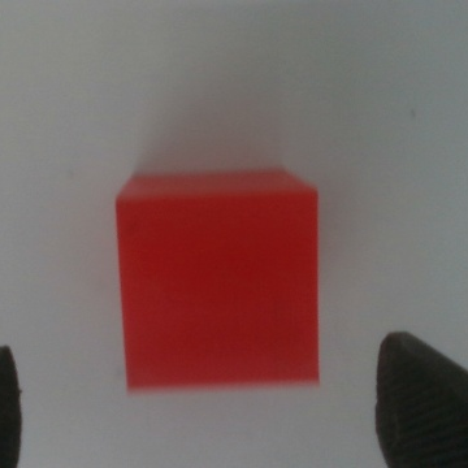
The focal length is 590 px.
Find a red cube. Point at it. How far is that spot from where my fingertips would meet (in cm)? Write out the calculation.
Where the fingertips would meet: pixel (209, 378), depth ≈ 11.9 cm
Red cube: pixel (220, 282), depth ≈ 14.2 cm
Ahead = object depth - fingertip depth = 14.2 - 11.9 = 2.3 cm
Right of the fingertips ≈ 0.3 cm
Down from the fingertips ≈ -1.8 cm
Total distance = √(ahead² + right² + down²) = √(2.3² + 0.3² + (-1.8)²) = 2.9 cm
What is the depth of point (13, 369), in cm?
11.4
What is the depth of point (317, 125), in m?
0.184
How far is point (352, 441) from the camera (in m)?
0.202
